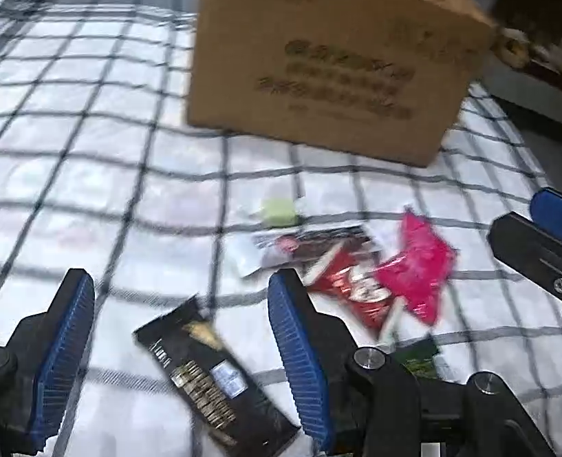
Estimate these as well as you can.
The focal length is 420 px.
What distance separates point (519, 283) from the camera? 31.7 cm
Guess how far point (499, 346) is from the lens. 26.8 cm
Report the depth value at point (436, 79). 30.7 cm
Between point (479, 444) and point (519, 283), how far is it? 30.2 cm
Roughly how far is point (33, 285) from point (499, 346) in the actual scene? 30.6 cm
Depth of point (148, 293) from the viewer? 22.5 cm
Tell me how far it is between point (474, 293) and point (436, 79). 16.4 cm
